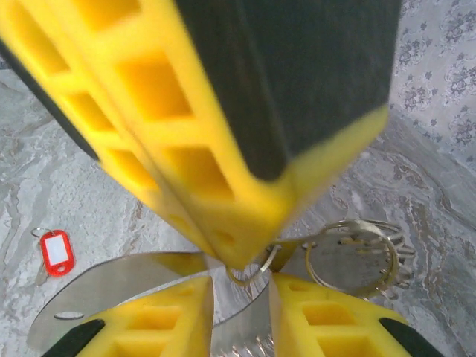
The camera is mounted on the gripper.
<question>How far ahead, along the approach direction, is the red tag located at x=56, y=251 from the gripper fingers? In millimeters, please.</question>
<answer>139 mm</answer>
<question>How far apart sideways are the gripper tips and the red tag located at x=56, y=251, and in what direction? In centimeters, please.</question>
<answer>left by 17 cm</answer>
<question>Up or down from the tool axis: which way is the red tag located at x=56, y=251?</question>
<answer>down</answer>
